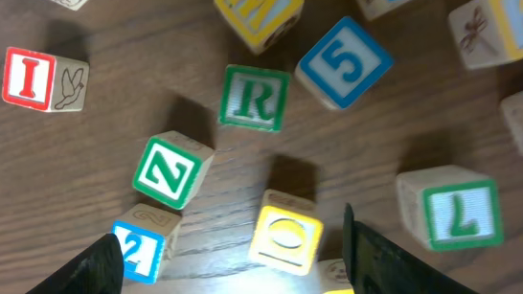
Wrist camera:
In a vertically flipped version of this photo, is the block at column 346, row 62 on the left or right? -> right
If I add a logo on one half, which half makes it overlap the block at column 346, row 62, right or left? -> right
